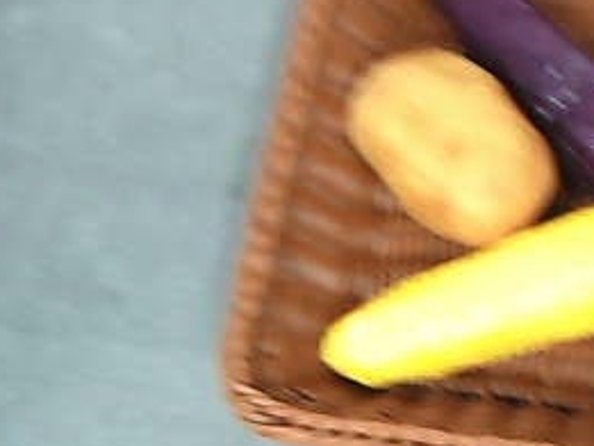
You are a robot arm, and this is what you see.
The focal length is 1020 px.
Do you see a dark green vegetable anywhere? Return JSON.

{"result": false}

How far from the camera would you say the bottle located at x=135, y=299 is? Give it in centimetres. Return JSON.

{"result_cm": null}

At what distance from the camera does the yellow vegetable located at x=506, y=296 appear? Give it in centimetres. Return JSON.

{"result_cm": 36.9}

